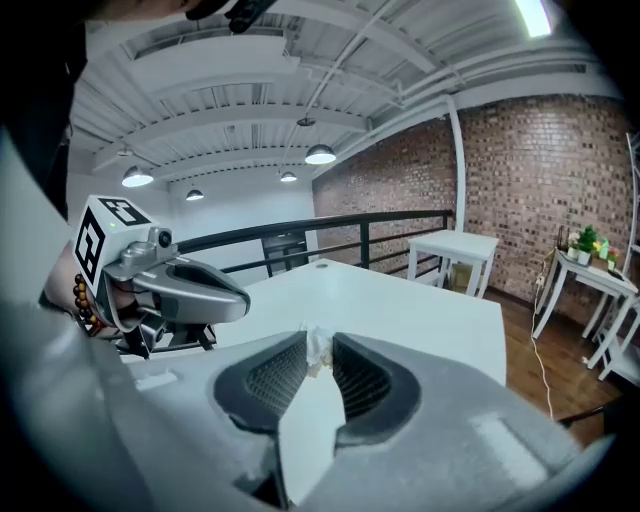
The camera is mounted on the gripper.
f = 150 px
Query: depth of the tissue located at 317,350
Result: 0.3 feet.
Query: Tell me the distance from the camera to the spot at pixel 281,202.
Result: 18.1 feet.
Query: Work out how far the spot at pixel 278,230 is from the camera's viewpoint.
Result: 3.0 feet.
Query: Checking: how far is the spot at pixel 399,261 from my camera right now?
Result: 9.3 feet.
Query: Compare the spot at pixel 240,267 with the spot at pixel 367,217: which one is closer to the camera?
Result: The spot at pixel 240,267.
Query: what is distance of the spot at pixel 278,182 to the camera
Result: 17.3 feet.
Query: how about the spot at pixel 376,191, is it farther than 4 feet from the camera
Result: Yep.
